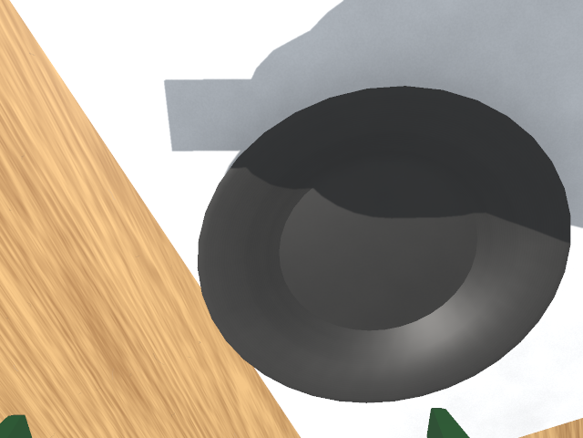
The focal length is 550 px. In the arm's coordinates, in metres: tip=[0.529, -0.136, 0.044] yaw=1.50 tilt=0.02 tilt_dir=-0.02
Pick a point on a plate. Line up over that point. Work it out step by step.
Plate: pixel (383, 245)
Where the gripper would land: (257, 153)
Offset right in the picture ≈ 0.055 m
Offset up in the picture ≈ -0.049 m
Picture right, in the arm's axes = (cos(yaw), sin(yaw)) = (cos(1.50), sin(1.50)) = (0.071, 0.997)
Picture up, in the arm's axes = (-sin(yaw), cos(yaw)) = (-0.997, 0.071)
Move = offset right × picture right + offset up × picture up = 0.055 × (0.071, 0.997) + (-0.049) × (-0.997, 0.071) = (0.053, 0.051) m
Goal = tip + move = (0.529, -0.136) + (0.053, 0.051) = (0.582, -0.085) m
Length of the move = √(0.053² + 0.051²) = 0.074 m
Lined up before moving (within 0.02 m)? 0.074 ≥ 0.02, so no
